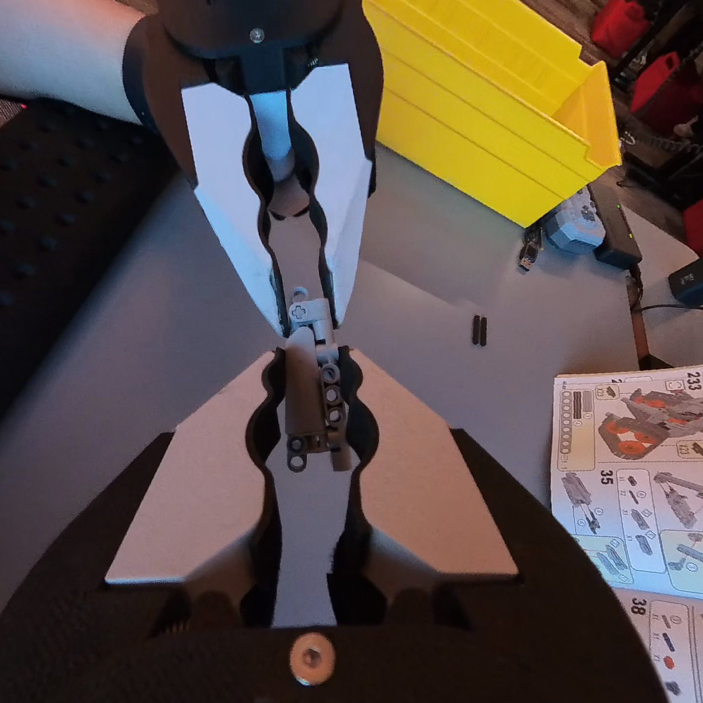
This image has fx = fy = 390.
(1) Depth to the grey table @ [433, 284], please. I need it in mm. Roughly is fine.
Solution: roughly 380 mm
(2) I'd like the distance from the camera to the open instruction booklet @ [670, 475]. I need it in mm. Roughly is fine.
Solution: roughly 278 mm
(3) Give the depth of the long dark grey brick assembly @ [310, 412] relative to the camera. I need it in mm. Roughly is fine.
Solution: roughly 139 mm
(4) Of the yellow bin @ [484, 87] and the spot at [13, 515], which one is farther from the camera?
Solution: the yellow bin @ [484, 87]
(5) Can you tell if the spot at [678, 339] is more than 400 mm away from the camera? Reply YES or NO.
Solution: YES
(6) For the spot at [265, 494] and the spot at [317, 576], whose distance to the camera is larger?
Solution: the spot at [317, 576]
(7) Determine whether the spot at [472, 236] is located at a distance greater than 200 mm from the camera. Reply YES or NO.
Solution: YES
(8) How far is the long dark grey brick assembly @ [310, 412] from the grey table @ [433, 284]? I need it in mm. Roughly is fine.
Solution: roughly 270 mm
